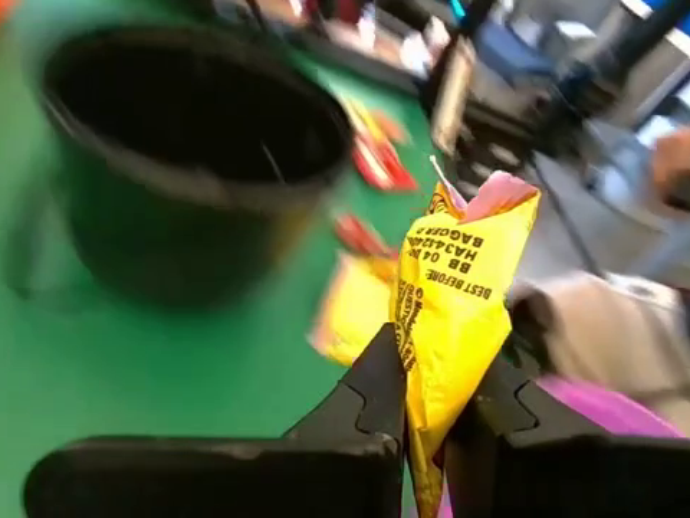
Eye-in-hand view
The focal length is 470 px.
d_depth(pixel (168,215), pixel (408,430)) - 0.151 m.
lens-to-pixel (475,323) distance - 0.073 m.
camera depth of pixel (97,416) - 0.255 m.
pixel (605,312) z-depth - 0.744 m.
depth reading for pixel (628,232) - 2.677 m.
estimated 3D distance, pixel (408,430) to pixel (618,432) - 0.230 m.
